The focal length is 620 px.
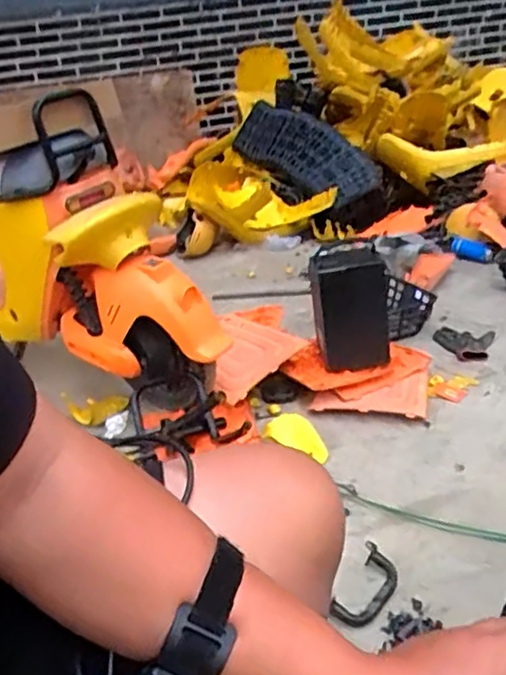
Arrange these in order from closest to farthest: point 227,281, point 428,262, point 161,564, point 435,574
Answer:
point 161,564 < point 435,574 < point 428,262 < point 227,281

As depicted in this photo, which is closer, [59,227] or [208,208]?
[59,227]

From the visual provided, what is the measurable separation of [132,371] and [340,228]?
140.3 centimetres

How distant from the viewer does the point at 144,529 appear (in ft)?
1.181

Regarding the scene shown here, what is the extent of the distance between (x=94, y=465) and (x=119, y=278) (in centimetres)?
109.0

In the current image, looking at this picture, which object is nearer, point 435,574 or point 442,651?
point 442,651

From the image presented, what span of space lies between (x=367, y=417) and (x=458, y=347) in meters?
0.418

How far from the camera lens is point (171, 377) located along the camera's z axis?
1.461m

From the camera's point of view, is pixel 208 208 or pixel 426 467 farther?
pixel 208 208

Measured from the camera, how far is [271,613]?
1.207 feet

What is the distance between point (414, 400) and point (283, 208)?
155.3 centimetres

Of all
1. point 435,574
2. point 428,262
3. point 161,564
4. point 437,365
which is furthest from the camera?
point 428,262

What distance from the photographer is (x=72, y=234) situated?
138.4 cm

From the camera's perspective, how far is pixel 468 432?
1.370 metres

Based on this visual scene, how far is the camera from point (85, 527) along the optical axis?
351mm

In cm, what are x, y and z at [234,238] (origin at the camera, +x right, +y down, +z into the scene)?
(-8.6, -45.6, 285.6)

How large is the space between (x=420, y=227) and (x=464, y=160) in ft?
1.141

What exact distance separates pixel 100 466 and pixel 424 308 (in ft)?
5.242

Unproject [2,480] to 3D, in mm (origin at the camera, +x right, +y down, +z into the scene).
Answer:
(-137, 78, 339)

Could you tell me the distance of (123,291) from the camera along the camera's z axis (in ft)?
4.711

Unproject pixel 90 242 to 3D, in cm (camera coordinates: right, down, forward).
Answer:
(-36.9, -21.6, 140.4)

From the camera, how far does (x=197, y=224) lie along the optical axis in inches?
114.59

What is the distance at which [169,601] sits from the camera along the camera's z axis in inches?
13.79
